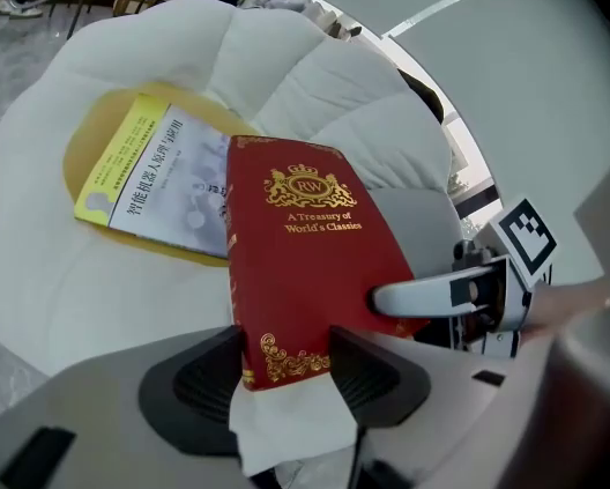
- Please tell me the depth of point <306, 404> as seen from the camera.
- 146 millimetres.
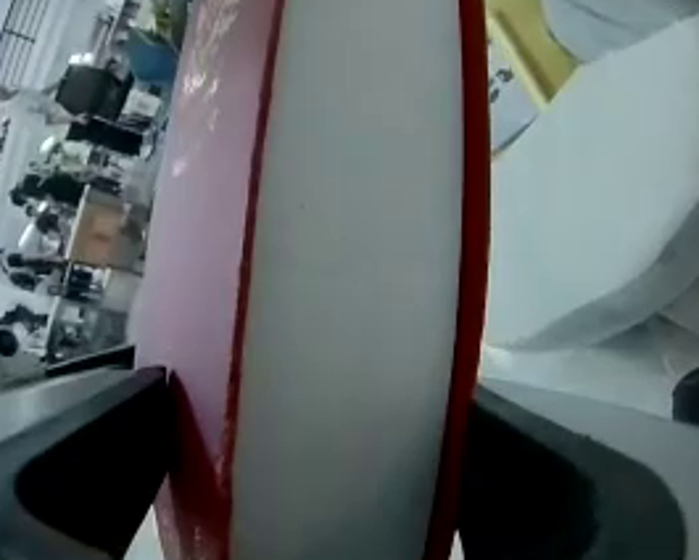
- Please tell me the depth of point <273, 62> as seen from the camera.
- 60 millimetres.
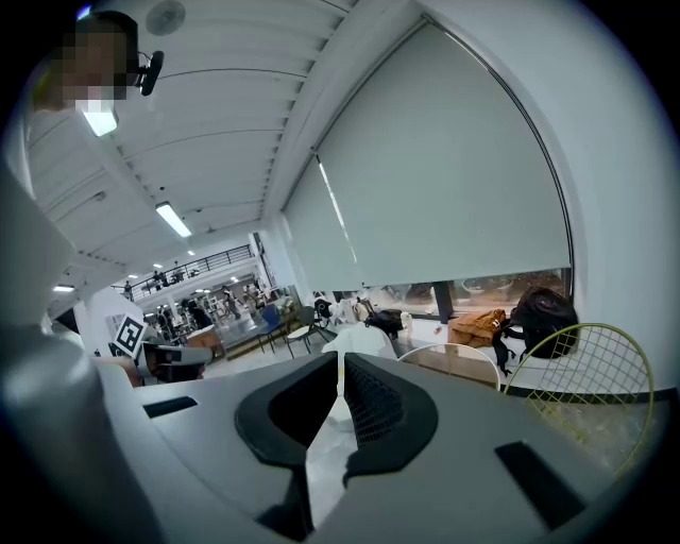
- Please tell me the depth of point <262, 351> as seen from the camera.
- 2640 millimetres.
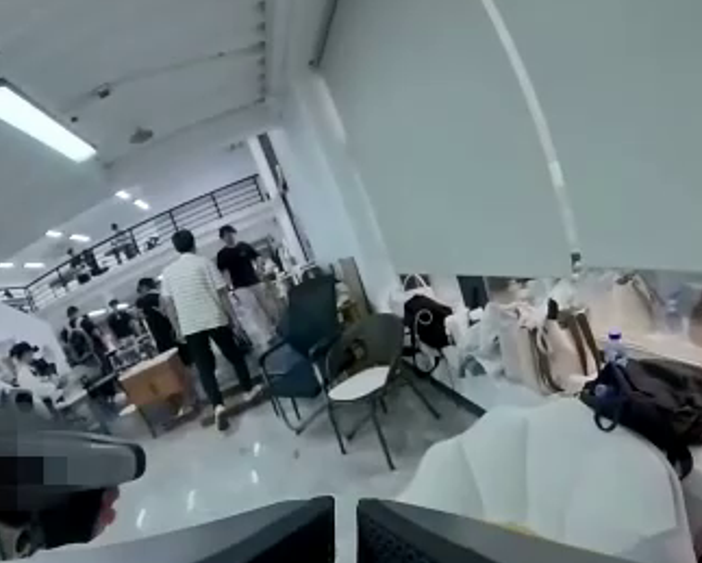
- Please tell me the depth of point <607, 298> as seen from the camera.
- 1151 millimetres.
